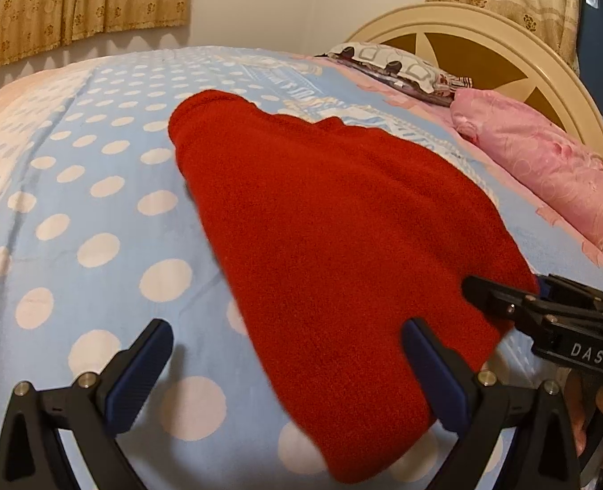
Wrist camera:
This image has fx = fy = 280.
Could you tell me how far apart pixel column 411, row 309 and pixel column 338, row 269 really are in mm? Tell me briefly. About 39 mm.
how much farther is pixel column 133, row 138 compared to pixel column 338, row 269
I need it in mm. Tell me briefly. Looks like 102 mm.
Need depth of pixel column 284, row 100 from the camera. I need it in mm. Tell me briefly. About 363 mm from the camera.
Can you tell how far pixel column 411, row 309 is from the camera in mm? Answer in a sentence. That's 115 mm.
Say which is nearer to the lens: pixel column 314, row 469 or pixel column 291, row 42. Tell me briefly. Pixel column 314, row 469.
I'd like the distance from the camera to pixel column 118, row 288. I need it in mm. Tell me briefly. Close to 120 mm.
distance from pixel column 118, row 288 to pixel column 291, row 42 in mm? Answer in a sentence. That's roughly 2003 mm.
